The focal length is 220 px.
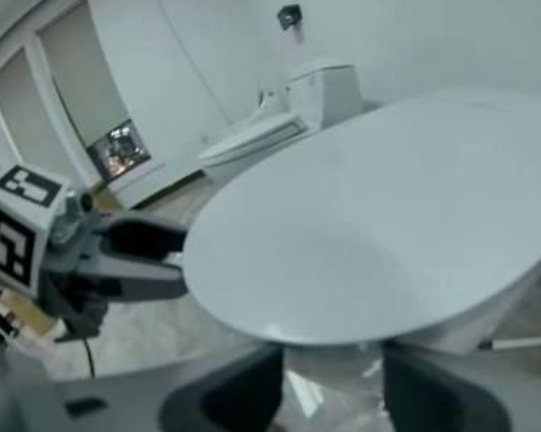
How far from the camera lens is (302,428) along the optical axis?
0.367 meters

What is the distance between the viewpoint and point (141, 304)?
1.046 m

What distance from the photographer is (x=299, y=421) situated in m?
0.383

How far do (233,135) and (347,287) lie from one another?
109.9 cm

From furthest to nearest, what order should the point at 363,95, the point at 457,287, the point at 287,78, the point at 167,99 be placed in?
the point at 167,99 > the point at 287,78 > the point at 363,95 > the point at 457,287

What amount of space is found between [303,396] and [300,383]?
1.35 inches

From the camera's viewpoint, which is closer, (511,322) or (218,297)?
(218,297)

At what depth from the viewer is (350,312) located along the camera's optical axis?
0.087m

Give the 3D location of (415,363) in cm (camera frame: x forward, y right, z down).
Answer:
(5.7, 5.1, 5.6)

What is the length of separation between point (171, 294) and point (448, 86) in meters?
0.895

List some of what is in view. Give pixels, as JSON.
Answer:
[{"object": "lowered toilet lid", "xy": [399, 216]}]

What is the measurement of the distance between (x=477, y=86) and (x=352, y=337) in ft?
2.597

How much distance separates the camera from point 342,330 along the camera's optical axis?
83mm

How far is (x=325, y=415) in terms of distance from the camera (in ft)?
1.216

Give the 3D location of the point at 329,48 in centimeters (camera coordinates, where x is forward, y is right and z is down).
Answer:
(108.3, 28.2, -99.4)

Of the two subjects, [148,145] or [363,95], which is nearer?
[363,95]

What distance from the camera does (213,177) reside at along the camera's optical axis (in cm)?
95.6

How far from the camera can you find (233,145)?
85.2cm
